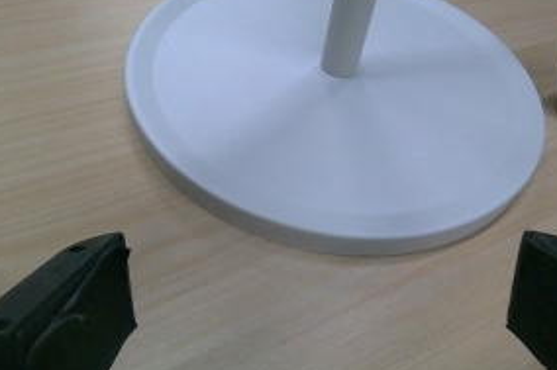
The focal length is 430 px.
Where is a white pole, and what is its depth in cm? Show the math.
Location: (344, 55)
Edges: (328, 27), (366, 34)
Size in the image = sqrt((366 - 328)^2 + (34 - 27)^2) = 39 px
Real size: about 1.8 cm
Depth = focal length * real size / size in the image = 430 * 1.8 / 39 = 19.8 cm
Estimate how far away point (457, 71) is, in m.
0.222
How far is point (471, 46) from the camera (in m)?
0.238
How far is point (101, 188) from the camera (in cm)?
16.7
